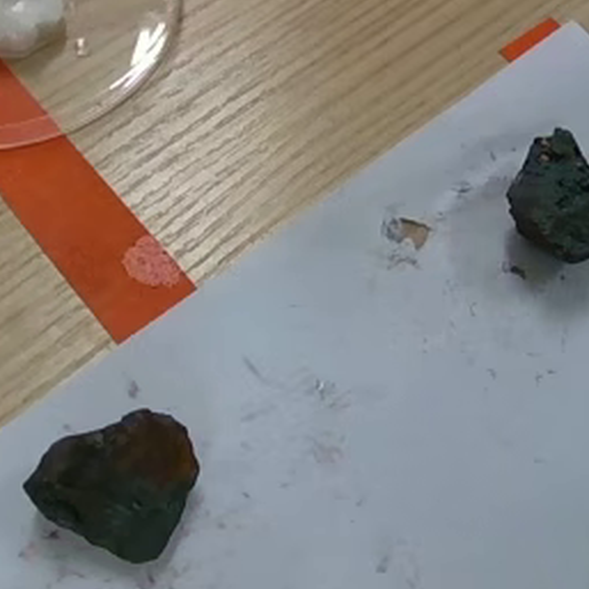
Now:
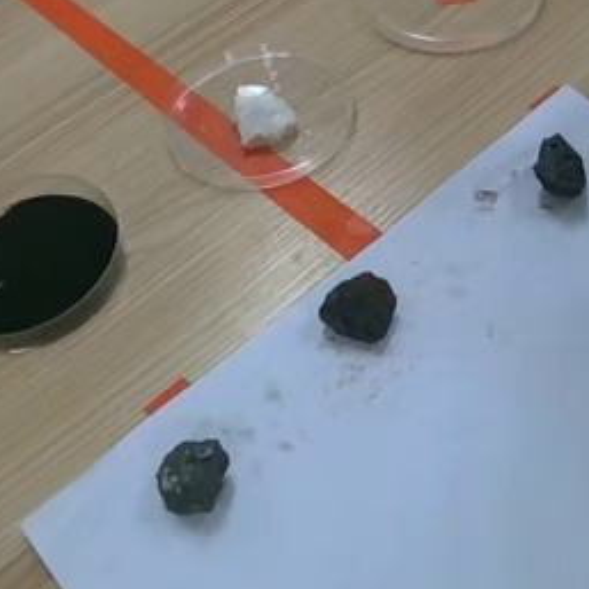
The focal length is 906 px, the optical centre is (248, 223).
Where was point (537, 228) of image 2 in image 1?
[500, 316]
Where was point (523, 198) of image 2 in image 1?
[477, 245]
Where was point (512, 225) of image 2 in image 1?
[452, 304]
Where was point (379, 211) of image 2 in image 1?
[195, 235]
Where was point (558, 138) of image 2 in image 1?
[565, 141]
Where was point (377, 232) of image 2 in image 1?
[184, 283]
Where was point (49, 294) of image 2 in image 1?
out of view
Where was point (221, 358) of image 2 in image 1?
out of view
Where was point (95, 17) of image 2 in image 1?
out of view
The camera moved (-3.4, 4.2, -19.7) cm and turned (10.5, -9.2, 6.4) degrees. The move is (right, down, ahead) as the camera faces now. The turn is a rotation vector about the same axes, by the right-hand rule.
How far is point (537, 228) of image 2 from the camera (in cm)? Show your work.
Same point in image 1: (500, 316)
Lens distortion: small
Without the rotation = (500, 316) rotated by (-10.5, 9.2, -6.4) degrees = (698, 460)
Parallax in y = 460 - 228 = 232 px
Pixels from centre = 460 - 223 = 237 px
Depth = (focal length * move down - pixels from centre * move ahead) / parallax = (906 * 4.2 - 237 * (-19.7)) / 232 = (3805.2 - (-4668.9)) / 232 = 8474.1 / 232 = 36.5 cm
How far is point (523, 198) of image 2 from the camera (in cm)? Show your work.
Same point in image 1: (477, 245)
Lens distortion: small
Without the rotation = (477, 245) rotated by (-10.5, 9.2, -6.4) degrees = (657, 383)
Parallax in y = 383 - 198 = 185 px
Pixels from centre = 383 - 223 = 160 px
Depth = (focal length * move down - pixels from centre * move ahead) / parallax = (906 * 4.2 - 160 * (-19.7)) / 185 = (3805.2 - (-3152)) / 185 = 6957.2 / 185 = 37.6 cm
